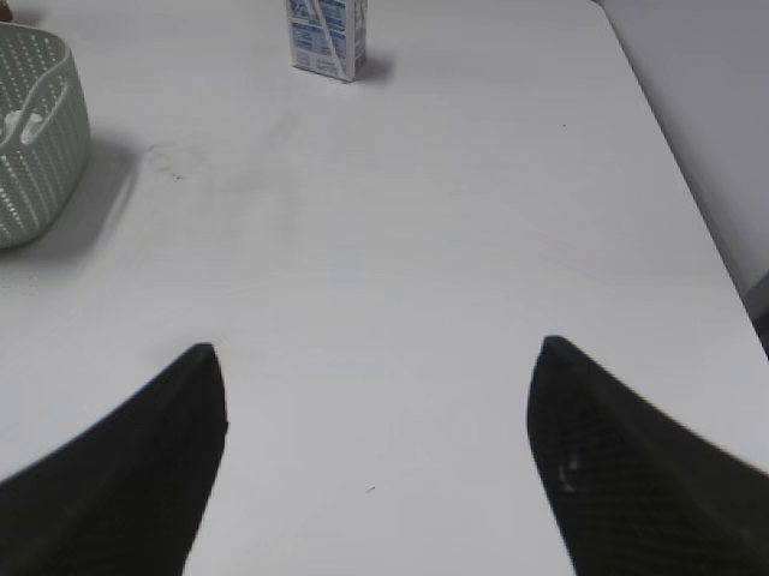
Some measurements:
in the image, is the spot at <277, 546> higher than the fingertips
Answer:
No.
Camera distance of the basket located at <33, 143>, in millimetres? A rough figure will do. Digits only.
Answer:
387
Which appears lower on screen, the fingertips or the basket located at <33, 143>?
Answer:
The fingertips.
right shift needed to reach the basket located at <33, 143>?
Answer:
No.
